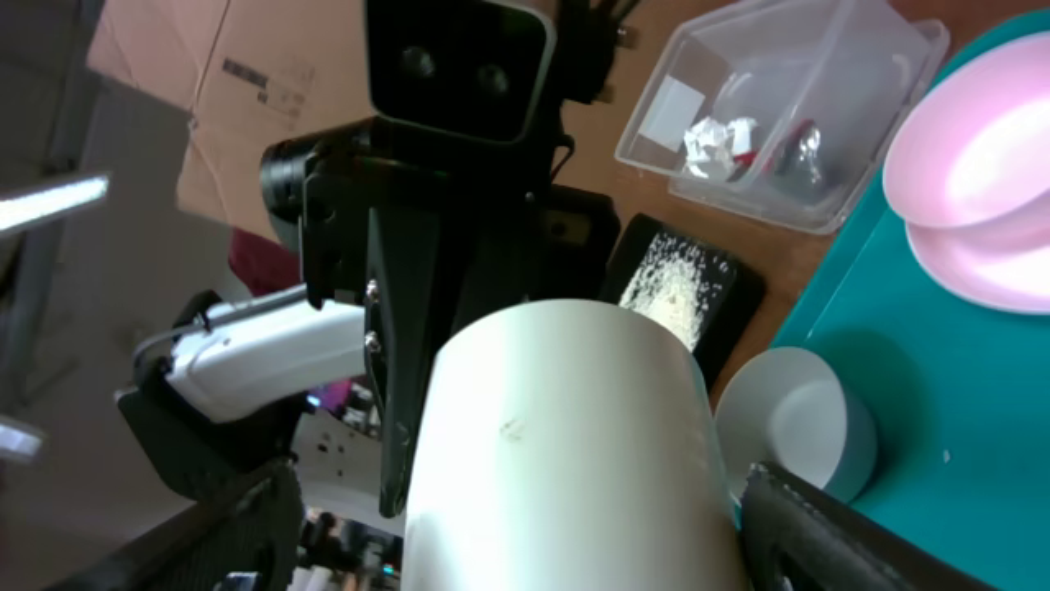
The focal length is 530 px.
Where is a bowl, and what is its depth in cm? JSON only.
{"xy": [968, 156], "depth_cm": 34.6}
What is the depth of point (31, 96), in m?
2.851
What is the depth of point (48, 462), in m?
3.520
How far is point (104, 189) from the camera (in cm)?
325.3
